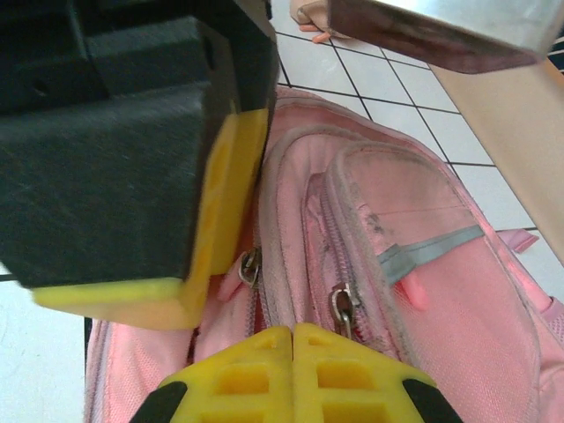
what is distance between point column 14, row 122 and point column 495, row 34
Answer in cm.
9.2 cm or so.

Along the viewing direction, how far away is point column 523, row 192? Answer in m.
Around 0.471 m.

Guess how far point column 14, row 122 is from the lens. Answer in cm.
Around 6.0 cm.

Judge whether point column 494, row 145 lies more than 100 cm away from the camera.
nope

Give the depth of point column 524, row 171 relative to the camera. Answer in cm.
It's about 47.9 cm away.

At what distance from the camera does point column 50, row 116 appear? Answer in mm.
Looks like 60 mm.

